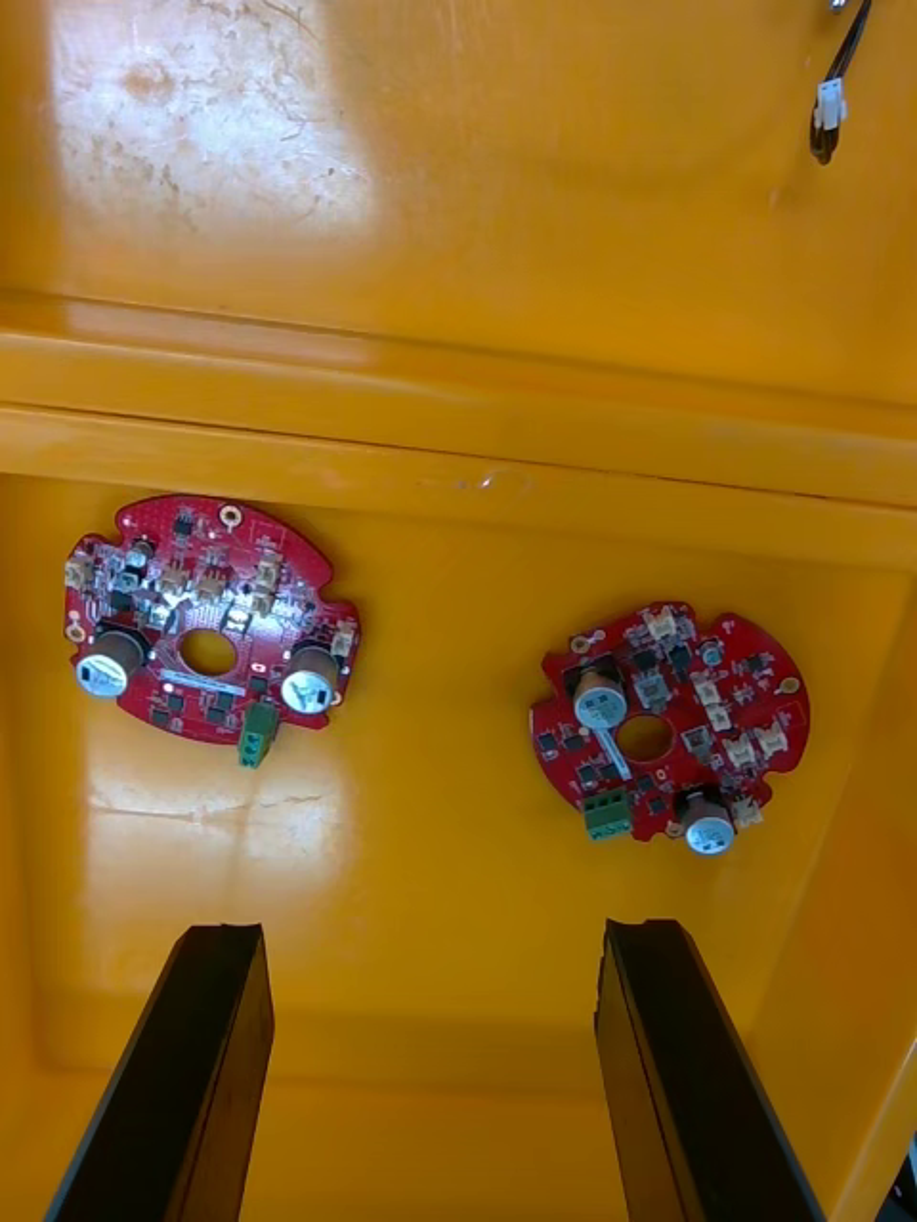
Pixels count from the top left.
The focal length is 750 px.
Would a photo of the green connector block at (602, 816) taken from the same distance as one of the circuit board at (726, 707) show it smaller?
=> Yes.
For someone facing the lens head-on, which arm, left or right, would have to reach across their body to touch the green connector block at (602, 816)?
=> Right.
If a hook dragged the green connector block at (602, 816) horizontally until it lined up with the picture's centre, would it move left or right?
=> Left.
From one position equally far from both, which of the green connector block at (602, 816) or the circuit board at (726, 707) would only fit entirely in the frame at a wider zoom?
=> The circuit board.
